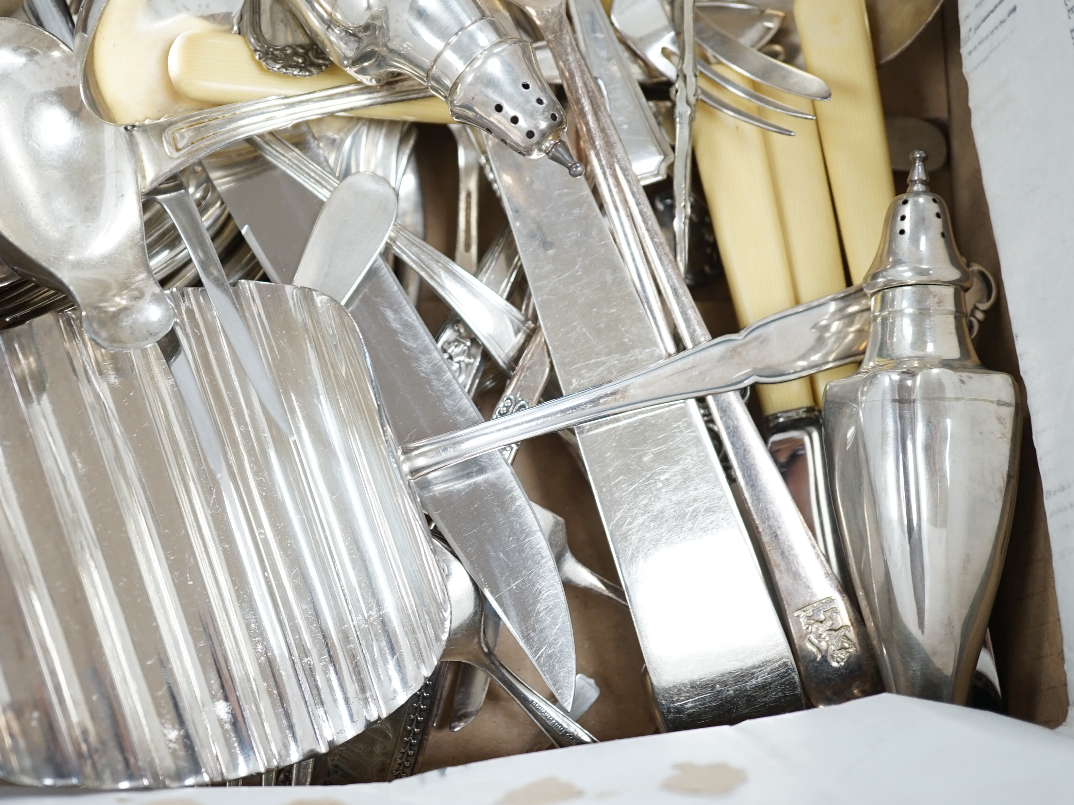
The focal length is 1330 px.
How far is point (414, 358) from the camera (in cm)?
32.9
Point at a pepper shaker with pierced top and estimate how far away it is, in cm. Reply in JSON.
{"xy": [924, 460], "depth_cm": 30.1}
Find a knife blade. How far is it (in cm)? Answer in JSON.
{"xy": [650, 472], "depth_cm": 31.9}
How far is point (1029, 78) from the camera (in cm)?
29.7
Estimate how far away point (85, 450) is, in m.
0.283
